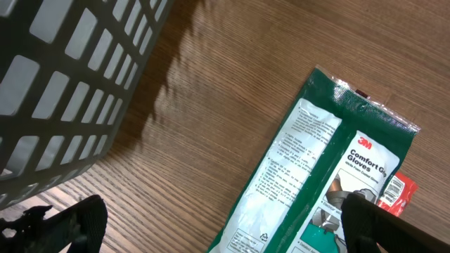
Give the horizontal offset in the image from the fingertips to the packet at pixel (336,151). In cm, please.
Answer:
12.1 centimetres to the right.
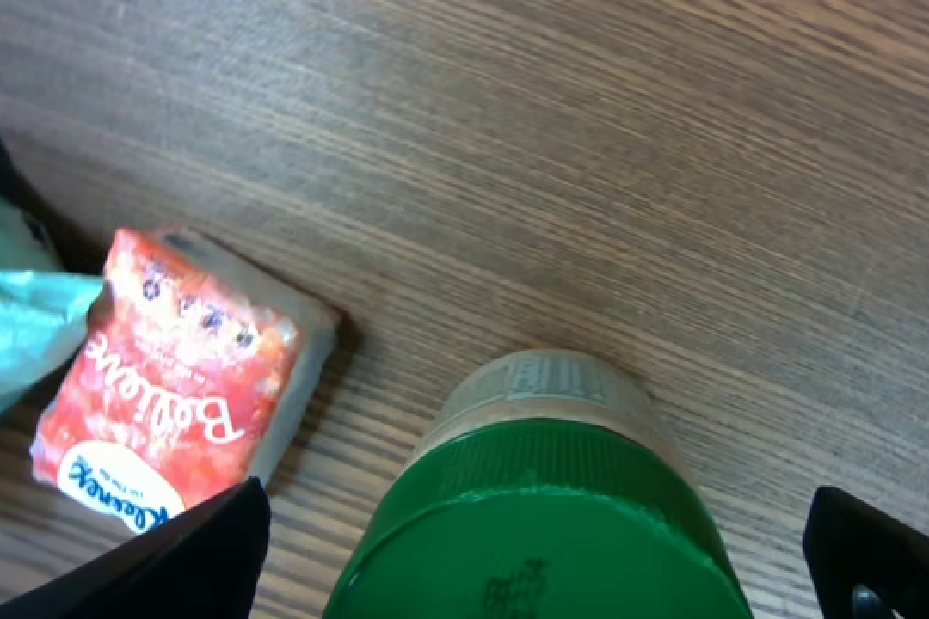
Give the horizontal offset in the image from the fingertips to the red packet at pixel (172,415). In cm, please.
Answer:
8.8 centimetres to the left.
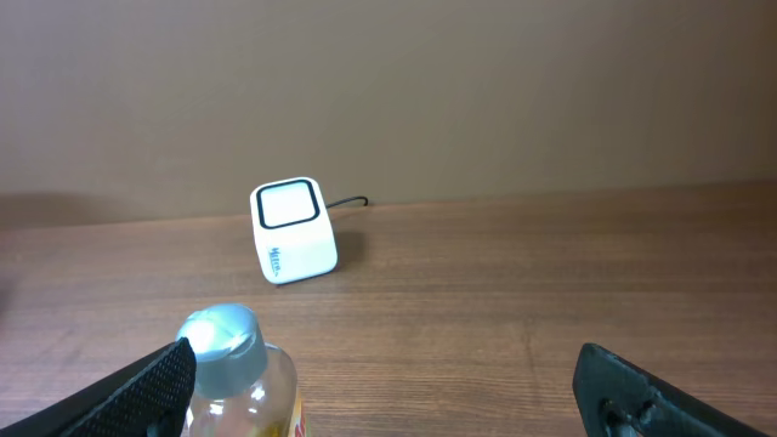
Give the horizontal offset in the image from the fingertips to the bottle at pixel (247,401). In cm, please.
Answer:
5.5 centimetres to the left.
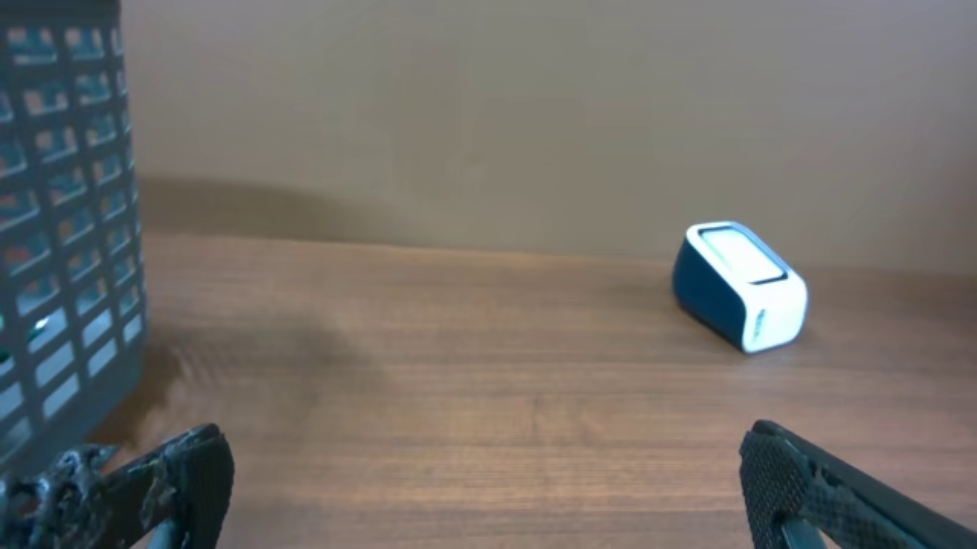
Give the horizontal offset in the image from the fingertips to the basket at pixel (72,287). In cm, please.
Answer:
23.6 centimetres to the left.
